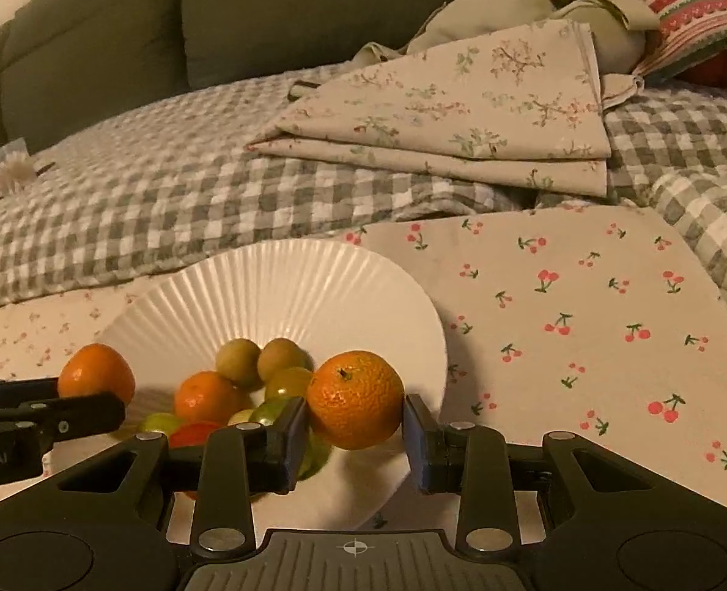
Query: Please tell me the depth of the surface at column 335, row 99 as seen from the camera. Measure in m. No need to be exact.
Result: around 0.43 metres
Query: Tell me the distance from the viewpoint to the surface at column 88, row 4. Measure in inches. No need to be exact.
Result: around 29 inches
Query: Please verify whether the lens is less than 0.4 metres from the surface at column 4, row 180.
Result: no
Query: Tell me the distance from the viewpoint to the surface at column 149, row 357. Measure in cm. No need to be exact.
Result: around 26 centimetres
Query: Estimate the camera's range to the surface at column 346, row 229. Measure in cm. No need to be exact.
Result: around 32 centimetres
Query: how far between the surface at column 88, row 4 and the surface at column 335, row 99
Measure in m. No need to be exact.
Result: around 0.82 metres
